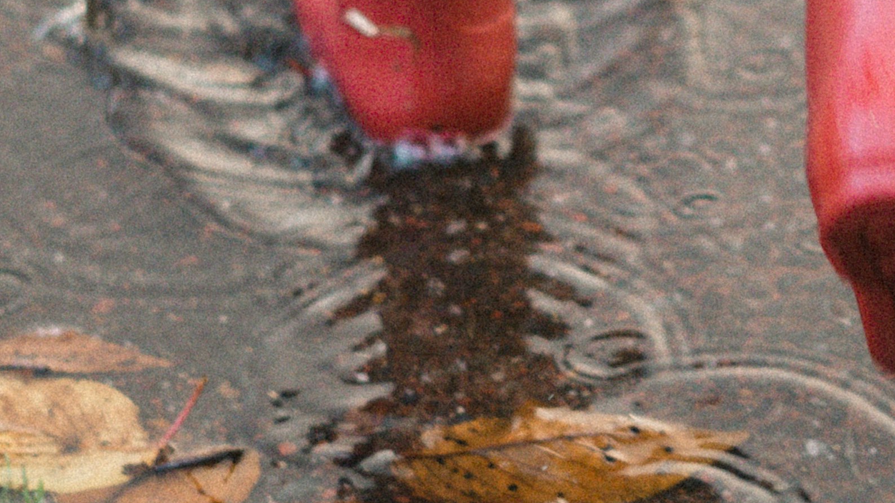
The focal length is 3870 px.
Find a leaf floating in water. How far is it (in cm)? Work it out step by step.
Position in the image: (554, 459)
Endpoints: (402, 469), (736, 446)
Size in pixels = sqrt((736 - 402)^2 + (469 - 446)^2) = 335 px
Physical size ≈ 9.9 cm
Distance from the camera = focal length * physical size / size in pixels = 3870 * 9.9 / 335 = 114.4 cm
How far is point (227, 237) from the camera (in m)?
1.25
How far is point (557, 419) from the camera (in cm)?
115.9
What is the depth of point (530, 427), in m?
1.16
